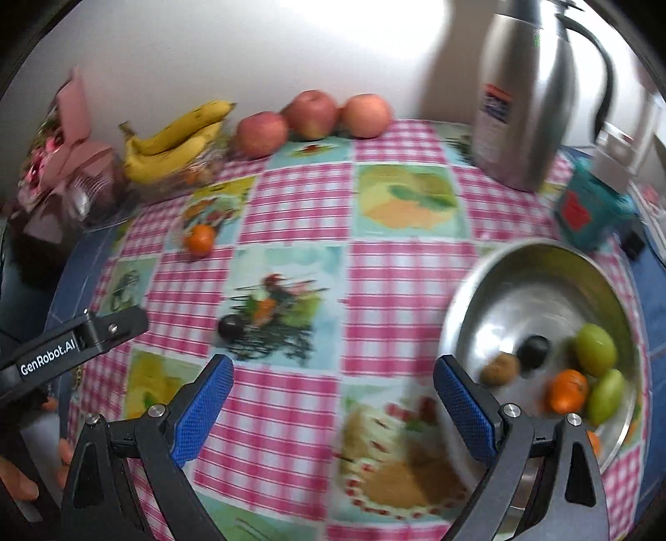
**Question:** Of the spot at pixel (411, 349) and the spot at pixel (250, 227), which sits deeper in the scene?
**Answer:** The spot at pixel (250, 227).

**Question:** Depth check: is the spot at pixel (221, 380) in front of the spot at pixel (497, 147) from the camera's point of view? Return a boolean.
**Answer:** True

**Question:** Can you measure the spot at pixel (250, 227) to the spot at pixel (411, 349)?
**Answer:** 20.9 cm.

**Question:** Quick one: depth of the spot at pixel (399, 425)?
**Answer:** 16.3 cm.

